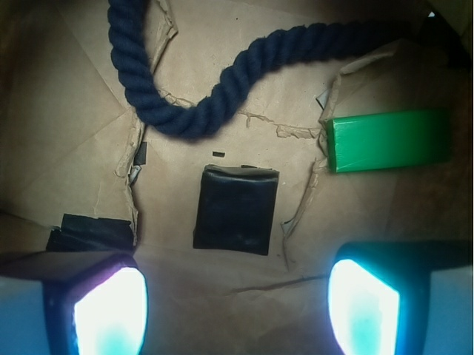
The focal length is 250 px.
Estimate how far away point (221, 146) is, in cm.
14.4
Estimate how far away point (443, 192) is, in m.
0.13
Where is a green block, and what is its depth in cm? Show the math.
Pixel: (392, 140)
Endpoints: (386, 113), (391, 167)
Size in pixels = √((391 − 386)² + (167 − 113)²) = 54 px
True size ≈ 2.8 cm
Distance = focal length × true size ÷ size in pixels = 250 × 2.8 ÷ 54 = 13.0 cm
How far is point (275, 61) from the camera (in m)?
0.13
